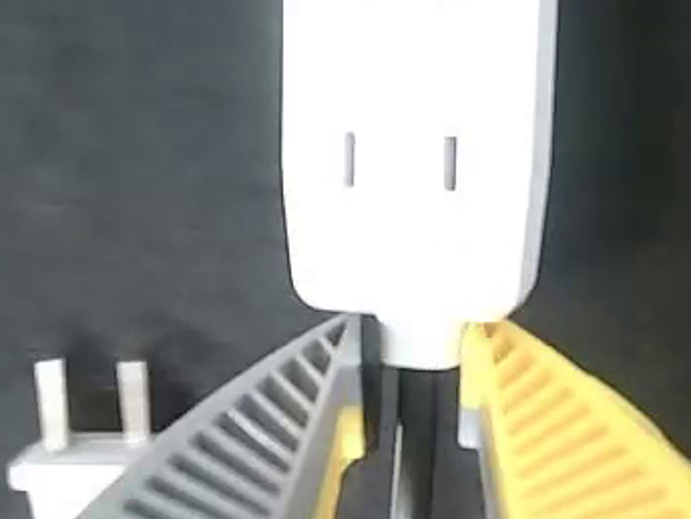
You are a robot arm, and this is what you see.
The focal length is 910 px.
camera range to the white outlet block @ (418, 89):
10.1 cm.
depth reading for the loose white two-prong plug @ (81, 457):
14.3 cm.
the spot at (559, 326) depth:
13.5 cm.
camera-to-spot at (641, 39) distance:
12.1 cm.
depth at the spot at (73, 244):
14.6 cm.
the spot at (402, 509) range from camera:
12.8 cm.
Distance (the loose white two-prong plug @ (81, 457), the white outlet block @ (418, 89)):
8.0 cm.
depth of the spot at (270, 340):
14.5 cm.
